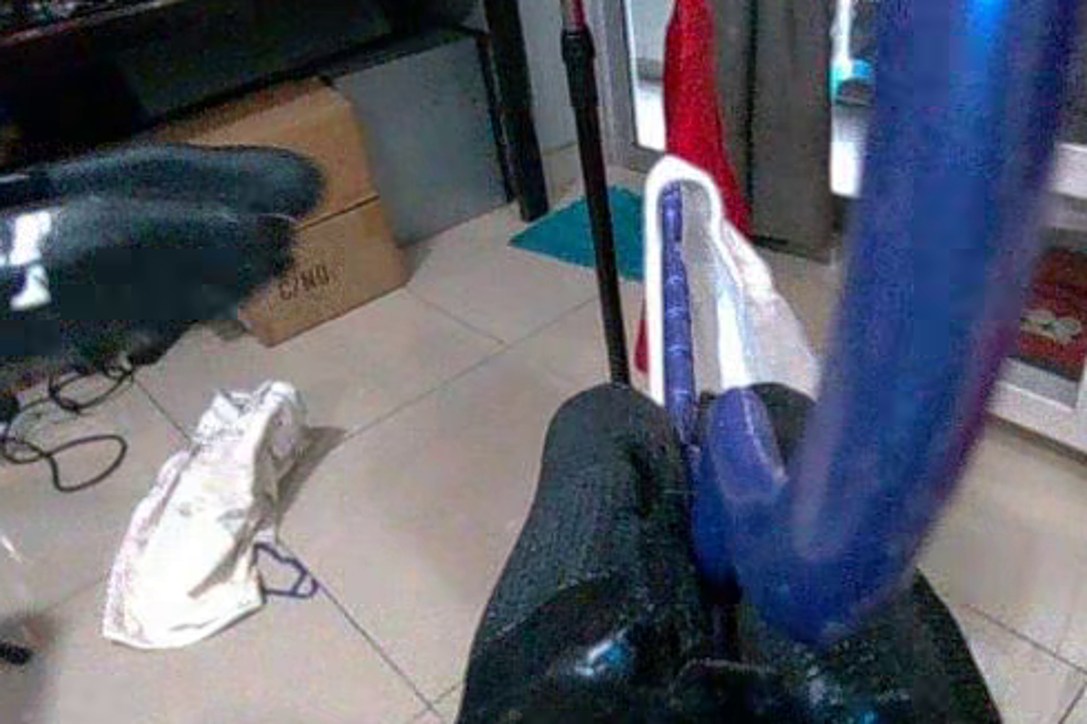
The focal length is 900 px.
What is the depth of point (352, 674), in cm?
107.9
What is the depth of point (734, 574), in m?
0.07
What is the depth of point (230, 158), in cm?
17.7
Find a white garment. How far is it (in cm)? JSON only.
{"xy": [181, 576], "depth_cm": 124.1}
